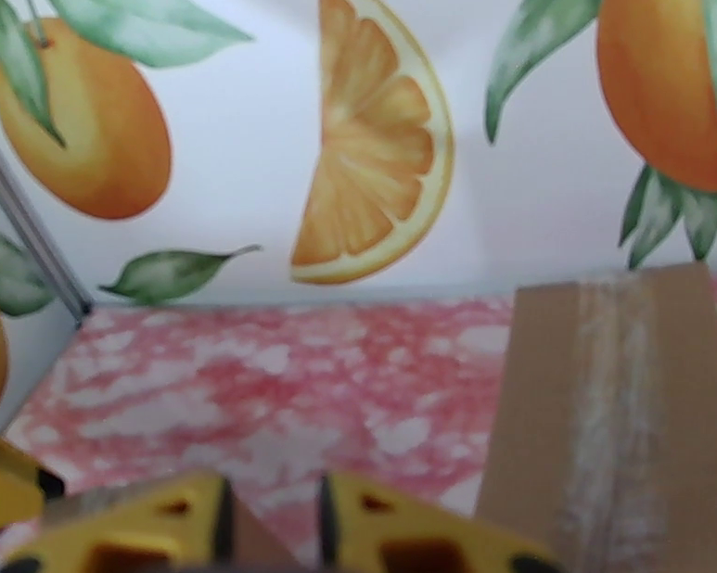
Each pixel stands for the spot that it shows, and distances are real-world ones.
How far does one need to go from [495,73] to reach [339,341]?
31.5cm

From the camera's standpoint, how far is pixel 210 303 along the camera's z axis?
2.647ft

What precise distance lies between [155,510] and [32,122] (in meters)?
0.74

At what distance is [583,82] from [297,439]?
0.40m

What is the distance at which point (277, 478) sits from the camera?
53.2 cm

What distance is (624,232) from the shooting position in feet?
1.83

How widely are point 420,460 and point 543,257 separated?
0.24 meters

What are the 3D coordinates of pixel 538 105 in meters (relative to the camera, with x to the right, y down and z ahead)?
(0.158, -0.150, 0.500)

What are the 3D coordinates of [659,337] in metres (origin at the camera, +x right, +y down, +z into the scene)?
(0.168, 0.034, 0.312)

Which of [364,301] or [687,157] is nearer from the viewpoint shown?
[687,157]

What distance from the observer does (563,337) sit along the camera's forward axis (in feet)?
1.12

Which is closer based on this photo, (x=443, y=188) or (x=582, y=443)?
(x=582, y=443)

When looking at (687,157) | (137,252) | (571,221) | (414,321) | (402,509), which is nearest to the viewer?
(402,509)

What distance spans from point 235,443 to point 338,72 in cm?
36.1

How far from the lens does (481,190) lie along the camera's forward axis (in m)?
0.57

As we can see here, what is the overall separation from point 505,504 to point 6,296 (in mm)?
765

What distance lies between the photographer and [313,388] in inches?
23.97

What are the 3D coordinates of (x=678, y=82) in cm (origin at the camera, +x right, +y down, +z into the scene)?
(27.6, -15.8, 44.4)

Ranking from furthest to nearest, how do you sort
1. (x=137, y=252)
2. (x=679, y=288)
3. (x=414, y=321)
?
(x=137, y=252)
(x=414, y=321)
(x=679, y=288)

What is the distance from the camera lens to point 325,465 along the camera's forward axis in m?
0.53

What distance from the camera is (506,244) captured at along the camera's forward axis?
0.61 meters

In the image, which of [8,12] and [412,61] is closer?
[412,61]

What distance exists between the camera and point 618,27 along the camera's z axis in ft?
1.41
